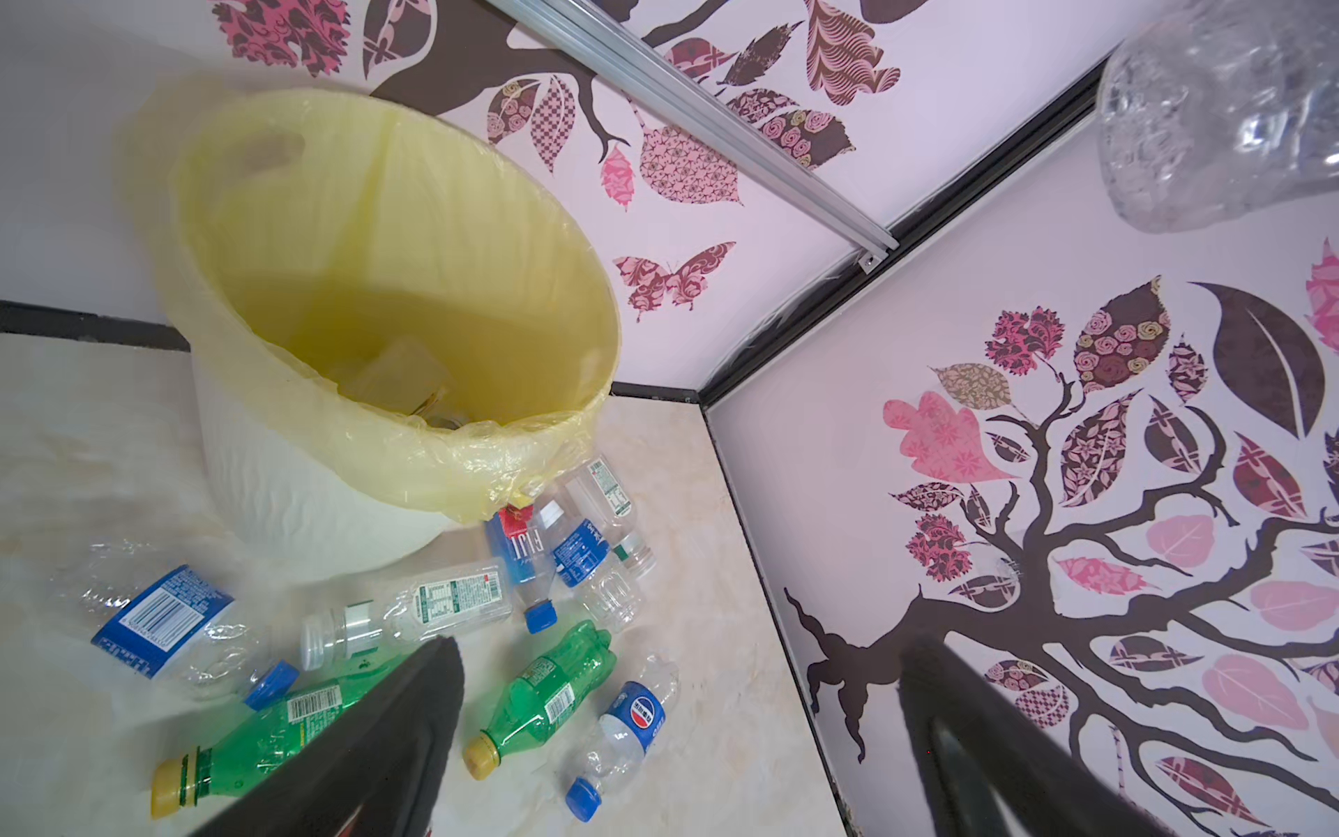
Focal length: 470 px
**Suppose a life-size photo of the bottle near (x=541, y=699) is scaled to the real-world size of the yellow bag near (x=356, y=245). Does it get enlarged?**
yes

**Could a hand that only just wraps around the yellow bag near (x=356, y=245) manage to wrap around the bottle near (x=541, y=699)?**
yes

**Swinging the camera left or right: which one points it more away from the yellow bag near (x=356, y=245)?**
right

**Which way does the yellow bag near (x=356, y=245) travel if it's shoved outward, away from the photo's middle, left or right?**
left

